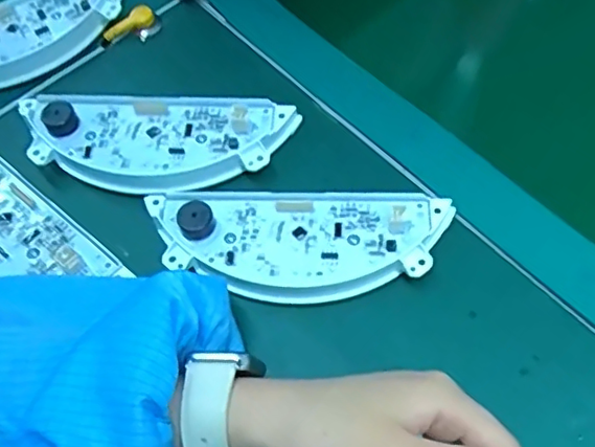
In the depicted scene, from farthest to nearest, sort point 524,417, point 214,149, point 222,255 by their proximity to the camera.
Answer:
point 214,149 → point 222,255 → point 524,417

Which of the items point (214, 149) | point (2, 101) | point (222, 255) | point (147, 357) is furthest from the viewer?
point (2, 101)

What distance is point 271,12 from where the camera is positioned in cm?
49.2

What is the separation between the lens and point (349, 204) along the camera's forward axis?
380mm

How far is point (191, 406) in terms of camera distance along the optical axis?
26.4 centimetres

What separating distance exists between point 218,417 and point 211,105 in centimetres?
22.8

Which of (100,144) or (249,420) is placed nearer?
(249,420)

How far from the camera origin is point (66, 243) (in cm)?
37.4

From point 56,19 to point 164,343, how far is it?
12.81 inches

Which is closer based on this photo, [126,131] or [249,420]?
[249,420]

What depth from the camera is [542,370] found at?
340 mm

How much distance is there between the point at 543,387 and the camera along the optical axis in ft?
1.096

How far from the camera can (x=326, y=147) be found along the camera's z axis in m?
0.452

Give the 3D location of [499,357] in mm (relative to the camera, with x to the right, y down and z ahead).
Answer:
(111, 74, 341)

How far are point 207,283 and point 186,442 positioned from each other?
86 millimetres

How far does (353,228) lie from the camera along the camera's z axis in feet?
1.224

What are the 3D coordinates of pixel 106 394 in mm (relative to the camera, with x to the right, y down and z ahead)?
(-78, 70, 252)

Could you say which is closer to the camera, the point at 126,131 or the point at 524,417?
the point at 524,417

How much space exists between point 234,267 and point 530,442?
185mm

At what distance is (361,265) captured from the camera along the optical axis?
36.2 cm

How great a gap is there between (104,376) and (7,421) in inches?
1.92

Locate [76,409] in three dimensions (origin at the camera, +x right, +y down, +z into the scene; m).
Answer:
(-0.091, 0.077, 0.254)

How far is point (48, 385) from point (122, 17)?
31.2cm
